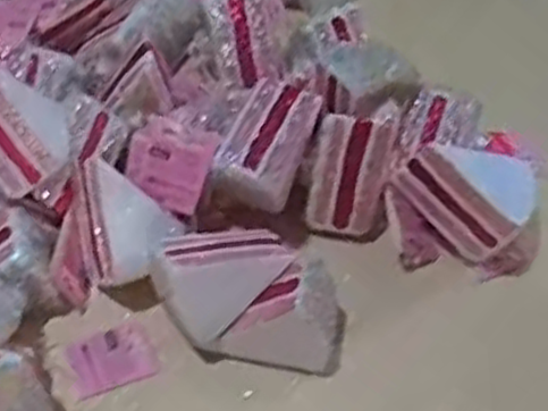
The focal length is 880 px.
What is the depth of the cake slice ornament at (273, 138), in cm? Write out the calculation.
Opposite edges: (286, 81), (240, 203)
Physical size ≈ 9.5 cm
Size in pixels = √((286 − 240)² + (203 − 81)²) = 130 px
Depth = focal length × physical size / size in pixels = 880 × 9.5 / 130 = 64.3 cm
